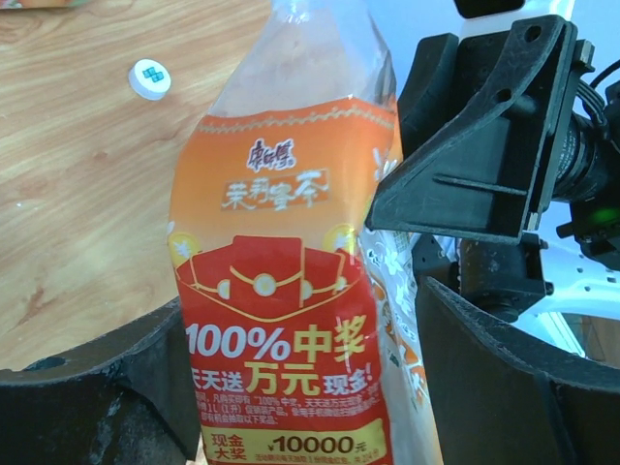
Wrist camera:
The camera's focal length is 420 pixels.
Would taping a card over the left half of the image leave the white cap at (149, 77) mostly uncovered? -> no
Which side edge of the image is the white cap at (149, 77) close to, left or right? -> left
